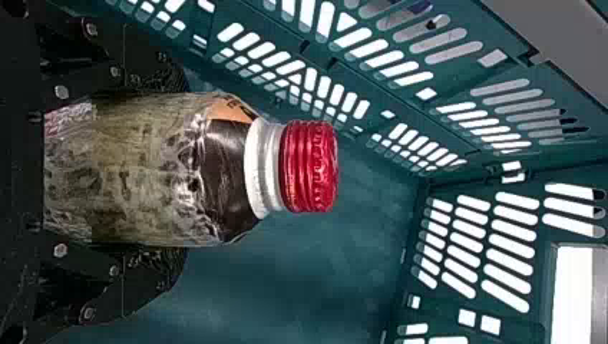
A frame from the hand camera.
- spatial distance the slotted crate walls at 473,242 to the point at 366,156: 14.1 cm.
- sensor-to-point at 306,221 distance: 32.2 cm.
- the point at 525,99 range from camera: 20.7 cm.
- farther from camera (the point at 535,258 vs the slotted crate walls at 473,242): The slotted crate walls at 473,242.
